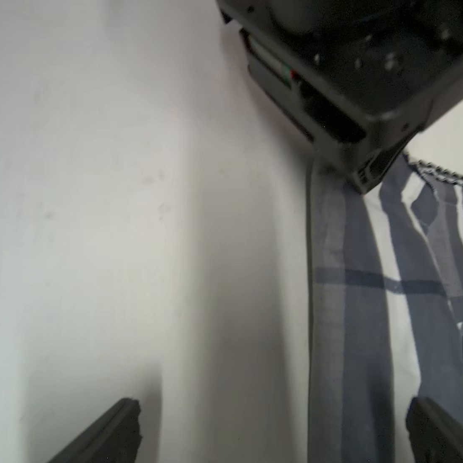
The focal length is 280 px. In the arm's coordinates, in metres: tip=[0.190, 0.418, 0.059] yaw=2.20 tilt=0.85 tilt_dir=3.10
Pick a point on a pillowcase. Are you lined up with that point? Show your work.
Pillowcase: pixel (352, 349)
Spot straight below the gripper: (215, 379)
Error right in the picture ≈ 0.054 m
Error up in the picture ≈ 0.014 m
Picture right, in the arm's axes = (cos(yaw), sin(yaw)) = (cos(2.20), sin(2.20)) = (-0.589, 0.808)
Picture up, in the arm's axes = (-sin(yaw), cos(yaw)) = (-0.808, -0.589)
Move = error right × picture right + error up × picture up = 0.054 × (-0.589, 0.808) + 0.014 × (-0.808, -0.589) = (-0.043, 0.035) m
Target = tip + move = (0.190, 0.418) + (-0.043, 0.035) = (0.147, 0.453) m
Length of the move = √((-0.043)² + 0.035²) = 0.055 m
Lined up (within 0.02 m)? 0.055 ≥ 0.02, so no
